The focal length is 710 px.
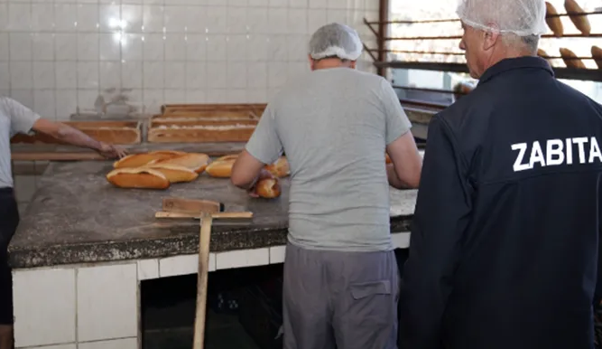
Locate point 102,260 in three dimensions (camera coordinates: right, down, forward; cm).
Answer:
(-60, 26, 213)

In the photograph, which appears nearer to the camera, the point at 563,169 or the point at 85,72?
the point at 563,169

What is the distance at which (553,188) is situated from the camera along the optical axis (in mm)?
1726

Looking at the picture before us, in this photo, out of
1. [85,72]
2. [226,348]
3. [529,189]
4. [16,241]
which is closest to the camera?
[529,189]

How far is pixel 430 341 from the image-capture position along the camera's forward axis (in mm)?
1830

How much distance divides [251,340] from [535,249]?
249 centimetres

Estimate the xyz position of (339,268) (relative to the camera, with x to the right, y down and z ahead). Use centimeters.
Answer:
(13, 31, 235)

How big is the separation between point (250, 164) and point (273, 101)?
234 millimetres

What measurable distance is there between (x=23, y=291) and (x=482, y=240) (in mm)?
1308

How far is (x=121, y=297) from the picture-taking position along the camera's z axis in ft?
7.10

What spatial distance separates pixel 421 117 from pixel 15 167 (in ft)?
10.2

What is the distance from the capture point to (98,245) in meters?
2.11

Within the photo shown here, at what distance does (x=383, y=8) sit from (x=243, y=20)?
121cm

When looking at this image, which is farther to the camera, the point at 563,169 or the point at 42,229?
the point at 42,229

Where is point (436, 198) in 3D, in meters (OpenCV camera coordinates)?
(0.32, 0.06, 1.72)

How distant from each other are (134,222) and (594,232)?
1.41 metres

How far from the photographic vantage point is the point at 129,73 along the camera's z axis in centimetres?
551

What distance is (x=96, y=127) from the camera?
13.8 feet

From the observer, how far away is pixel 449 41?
5.30m

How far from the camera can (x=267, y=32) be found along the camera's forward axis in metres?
5.83

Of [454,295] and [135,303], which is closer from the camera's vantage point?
[454,295]

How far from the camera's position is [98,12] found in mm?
5358

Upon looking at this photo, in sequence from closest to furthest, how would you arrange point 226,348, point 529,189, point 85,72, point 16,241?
point 529,189 → point 16,241 → point 226,348 → point 85,72
